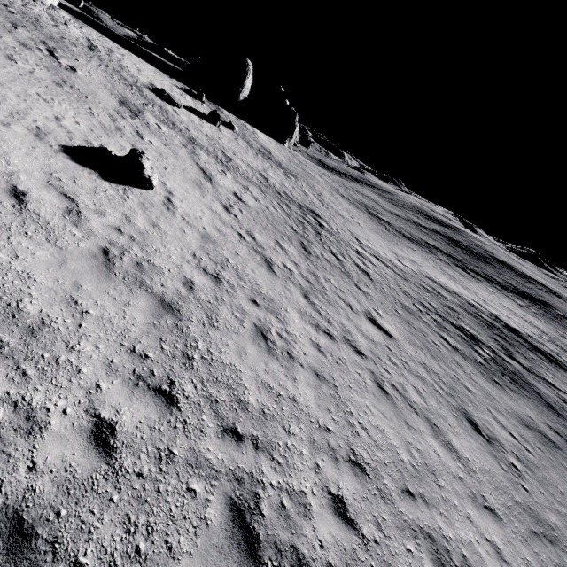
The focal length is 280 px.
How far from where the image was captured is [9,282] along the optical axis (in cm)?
475

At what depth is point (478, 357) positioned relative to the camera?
50.5 feet

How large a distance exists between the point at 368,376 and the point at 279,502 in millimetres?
5018

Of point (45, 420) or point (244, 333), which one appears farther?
point (244, 333)

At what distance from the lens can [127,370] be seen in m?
4.80

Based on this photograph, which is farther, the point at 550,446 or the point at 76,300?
the point at 550,446

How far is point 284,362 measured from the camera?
7211mm

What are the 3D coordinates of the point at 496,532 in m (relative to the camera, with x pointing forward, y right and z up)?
(6.48, 4.87, -5.70)

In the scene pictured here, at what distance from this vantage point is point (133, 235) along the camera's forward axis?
7.65 meters

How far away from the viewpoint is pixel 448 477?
279 inches

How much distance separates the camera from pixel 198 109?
28875 mm

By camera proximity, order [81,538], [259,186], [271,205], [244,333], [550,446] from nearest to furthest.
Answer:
[81,538]
[244,333]
[550,446]
[271,205]
[259,186]

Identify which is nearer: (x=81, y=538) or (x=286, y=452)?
(x=81, y=538)

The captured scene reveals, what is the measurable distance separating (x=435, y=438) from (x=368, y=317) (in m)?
5.24

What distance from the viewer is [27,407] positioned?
369 centimetres

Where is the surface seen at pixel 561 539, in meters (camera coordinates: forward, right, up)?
(7.38, 7.23, -6.65)

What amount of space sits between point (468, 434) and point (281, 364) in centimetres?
696

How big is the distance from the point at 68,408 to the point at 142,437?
107 centimetres

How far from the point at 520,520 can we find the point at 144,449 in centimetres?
936

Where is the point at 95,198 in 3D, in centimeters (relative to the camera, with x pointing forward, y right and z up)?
(790, -525, 238)

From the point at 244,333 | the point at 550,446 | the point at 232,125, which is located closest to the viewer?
the point at 244,333

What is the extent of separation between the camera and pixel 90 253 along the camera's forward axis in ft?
20.6

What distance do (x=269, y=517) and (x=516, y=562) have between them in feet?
20.0
